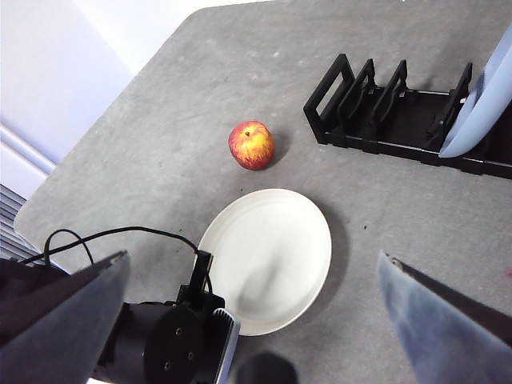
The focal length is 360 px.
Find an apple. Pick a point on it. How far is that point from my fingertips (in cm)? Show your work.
Where the fingertips would meet: pixel (262, 260), depth ≈ 13.4 cm
Apple: pixel (250, 144), depth ≈ 55.3 cm
Ahead = object depth - fingertip depth = 55.3 - 13.4 = 41.9 cm
Right of the fingertips ≈ -1.8 cm
Down from the fingertips ≈ -9.8 cm
Straight-line distance = √(ahead² + right² + down²) = √(41.9² + (-1.8)² + (-9.8)²) = 43.1 cm
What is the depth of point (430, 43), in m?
0.594
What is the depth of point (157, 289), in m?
0.551
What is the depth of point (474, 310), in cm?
9.2
